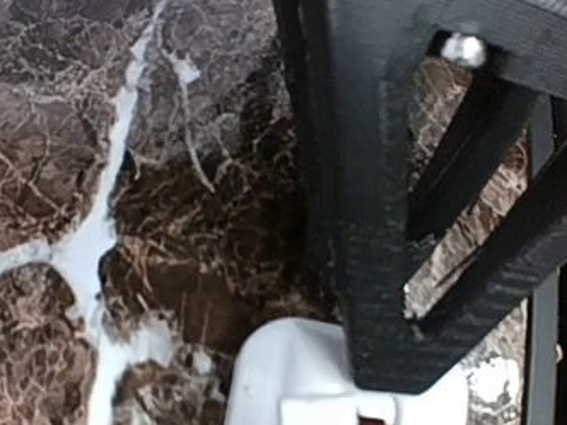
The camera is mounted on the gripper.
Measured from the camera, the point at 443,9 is six centimetres away.
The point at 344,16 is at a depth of six centimetres.
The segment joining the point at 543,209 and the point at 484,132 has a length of three centimetres.
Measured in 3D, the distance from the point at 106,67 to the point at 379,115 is eleven centimetres.
